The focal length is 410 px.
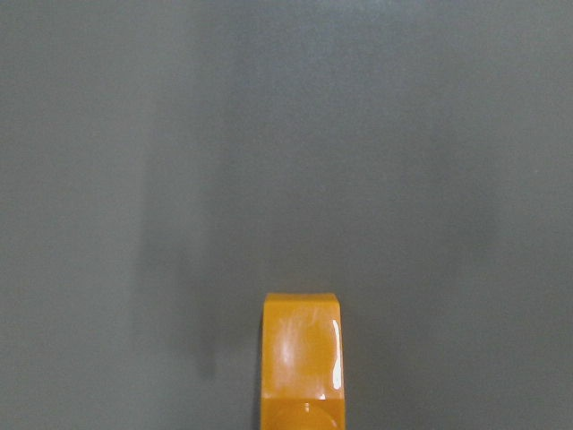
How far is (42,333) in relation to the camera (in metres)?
0.19

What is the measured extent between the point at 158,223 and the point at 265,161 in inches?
2.26

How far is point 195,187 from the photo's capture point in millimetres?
192

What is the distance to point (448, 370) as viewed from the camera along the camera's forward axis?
0.629 feet

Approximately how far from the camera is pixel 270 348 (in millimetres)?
162

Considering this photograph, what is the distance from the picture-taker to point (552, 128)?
189mm

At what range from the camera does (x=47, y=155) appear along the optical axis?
19.3cm

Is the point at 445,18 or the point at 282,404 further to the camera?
the point at 445,18

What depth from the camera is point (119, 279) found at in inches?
7.60

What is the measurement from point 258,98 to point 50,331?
146 millimetres

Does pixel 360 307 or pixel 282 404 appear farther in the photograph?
pixel 360 307

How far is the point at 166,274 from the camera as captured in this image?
0.19 m

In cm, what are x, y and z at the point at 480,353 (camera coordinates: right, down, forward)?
(9.0, 6.5, 19.1)

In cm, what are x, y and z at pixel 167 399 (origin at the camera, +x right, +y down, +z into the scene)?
(-5.6, 8.7, 19.3)

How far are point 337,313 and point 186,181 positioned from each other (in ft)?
0.30

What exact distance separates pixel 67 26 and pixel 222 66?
0.246 feet

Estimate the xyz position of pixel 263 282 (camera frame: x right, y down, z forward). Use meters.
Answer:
(-0.011, 0.032, 0.192)

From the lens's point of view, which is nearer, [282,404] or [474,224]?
[282,404]

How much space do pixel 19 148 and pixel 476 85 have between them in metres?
0.21

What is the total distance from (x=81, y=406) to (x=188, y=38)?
0.587 ft

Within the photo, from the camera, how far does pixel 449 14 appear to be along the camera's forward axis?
18.9cm
